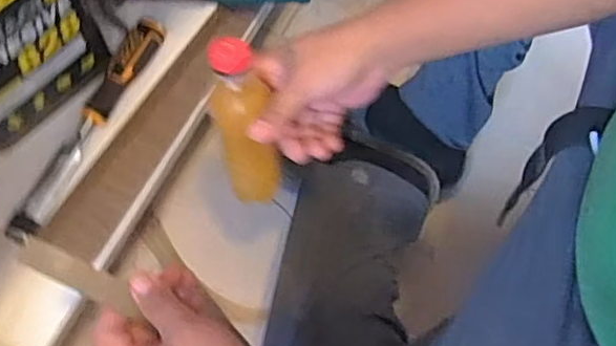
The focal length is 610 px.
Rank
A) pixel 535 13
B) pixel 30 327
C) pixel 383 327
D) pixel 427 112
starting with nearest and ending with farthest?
pixel 535 13 < pixel 383 327 < pixel 30 327 < pixel 427 112

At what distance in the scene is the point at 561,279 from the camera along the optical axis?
46.0 cm

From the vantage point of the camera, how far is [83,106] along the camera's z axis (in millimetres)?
630

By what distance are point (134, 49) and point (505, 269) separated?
0.428 metres

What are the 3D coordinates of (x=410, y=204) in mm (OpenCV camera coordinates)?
(114, 34, 708)

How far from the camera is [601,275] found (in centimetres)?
40.8

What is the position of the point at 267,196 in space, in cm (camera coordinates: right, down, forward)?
(-4.0, 2.1, 57.7)

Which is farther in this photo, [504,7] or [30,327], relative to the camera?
[30,327]

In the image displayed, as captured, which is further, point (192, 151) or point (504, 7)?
point (192, 151)

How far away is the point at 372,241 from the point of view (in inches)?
26.18

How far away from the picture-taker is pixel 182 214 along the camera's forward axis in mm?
791

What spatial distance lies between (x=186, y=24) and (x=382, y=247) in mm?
327

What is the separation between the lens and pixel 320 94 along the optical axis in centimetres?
48.9

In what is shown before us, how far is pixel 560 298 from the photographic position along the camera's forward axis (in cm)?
45.5

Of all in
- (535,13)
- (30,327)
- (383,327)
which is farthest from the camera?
(30,327)

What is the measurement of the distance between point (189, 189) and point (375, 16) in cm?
41.4

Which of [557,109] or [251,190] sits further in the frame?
[557,109]

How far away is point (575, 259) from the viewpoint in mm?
460

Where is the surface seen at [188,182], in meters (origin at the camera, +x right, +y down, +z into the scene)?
(-0.159, 0.012, 0.794)

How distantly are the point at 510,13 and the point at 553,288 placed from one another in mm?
198

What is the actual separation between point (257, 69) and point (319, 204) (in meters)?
0.205

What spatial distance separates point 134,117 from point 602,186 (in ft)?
1.476

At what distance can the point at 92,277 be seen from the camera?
0.416 meters
